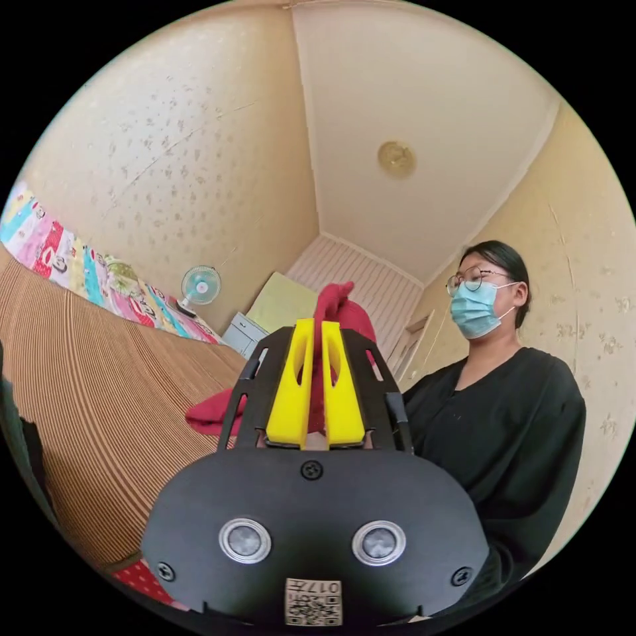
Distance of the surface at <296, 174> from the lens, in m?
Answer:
2.67
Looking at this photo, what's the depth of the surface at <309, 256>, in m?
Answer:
4.27
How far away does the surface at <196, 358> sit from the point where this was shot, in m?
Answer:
1.19
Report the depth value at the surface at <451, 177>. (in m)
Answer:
1.81
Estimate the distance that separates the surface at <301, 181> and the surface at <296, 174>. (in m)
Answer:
0.22
